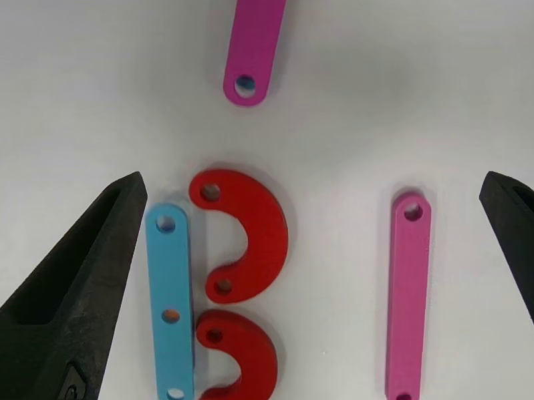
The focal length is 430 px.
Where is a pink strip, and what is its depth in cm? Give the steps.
Location: (410, 301)
Edge pixels: (388, 299), (426, 300)
Apparent span = sqrt((426 - 388)**2 + (300 - 299)**2) = 38 px
Real span ~ 1.9 cm
Depth = focal length * real span / apparent span = 430 * 1.9 / 38 = 21.5 cm
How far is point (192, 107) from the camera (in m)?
0.202
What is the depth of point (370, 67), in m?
0.197
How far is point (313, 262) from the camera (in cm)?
22.4
